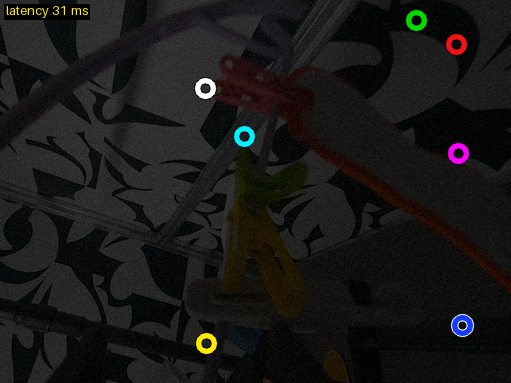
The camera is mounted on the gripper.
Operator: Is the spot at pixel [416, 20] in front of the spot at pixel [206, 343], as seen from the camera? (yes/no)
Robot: Yes
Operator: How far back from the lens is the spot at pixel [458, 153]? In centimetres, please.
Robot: That's 52.9cm.
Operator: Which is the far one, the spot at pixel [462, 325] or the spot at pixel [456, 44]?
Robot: The spot at pixel [462, 325] lies farther out.
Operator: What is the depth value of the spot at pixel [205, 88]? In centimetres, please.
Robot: Maybe 41.3cm.
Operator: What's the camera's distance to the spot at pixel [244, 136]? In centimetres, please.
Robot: Looks like 46.6cm.
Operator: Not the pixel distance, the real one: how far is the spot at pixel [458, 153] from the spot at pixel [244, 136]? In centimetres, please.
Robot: They're about 34.3cm apart.
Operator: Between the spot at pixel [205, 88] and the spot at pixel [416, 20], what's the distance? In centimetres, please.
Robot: About 26.5cm, straight-line.
